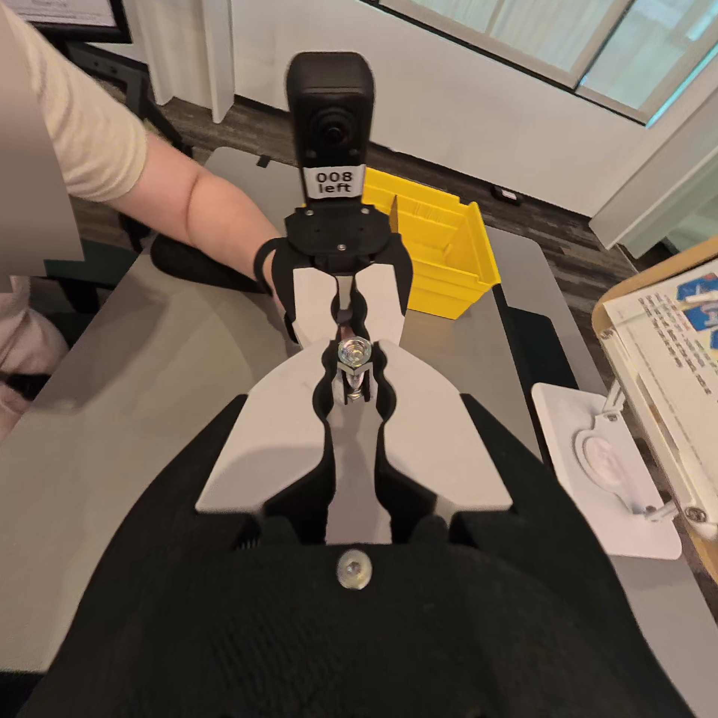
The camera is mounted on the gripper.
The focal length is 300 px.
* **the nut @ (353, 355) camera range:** 14.1 centimeters
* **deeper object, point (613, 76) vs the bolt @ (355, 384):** point (613, 76)
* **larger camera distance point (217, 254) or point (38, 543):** point (217, 254)
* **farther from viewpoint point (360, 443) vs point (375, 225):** point (360, 443)
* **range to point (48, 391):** 29.3 centimeters
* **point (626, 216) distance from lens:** 262.3 centimeters
